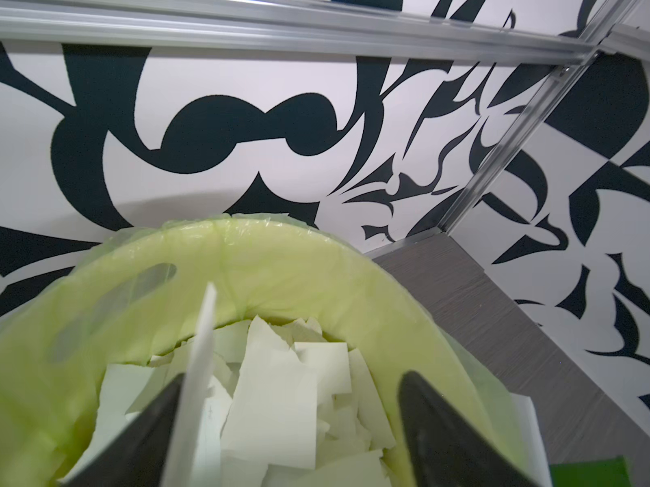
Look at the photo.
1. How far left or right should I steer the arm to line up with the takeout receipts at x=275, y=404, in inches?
0.5 inches to the left
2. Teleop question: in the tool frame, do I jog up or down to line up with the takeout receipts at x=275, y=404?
down
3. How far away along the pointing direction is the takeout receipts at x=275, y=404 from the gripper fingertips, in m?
0.074 metres
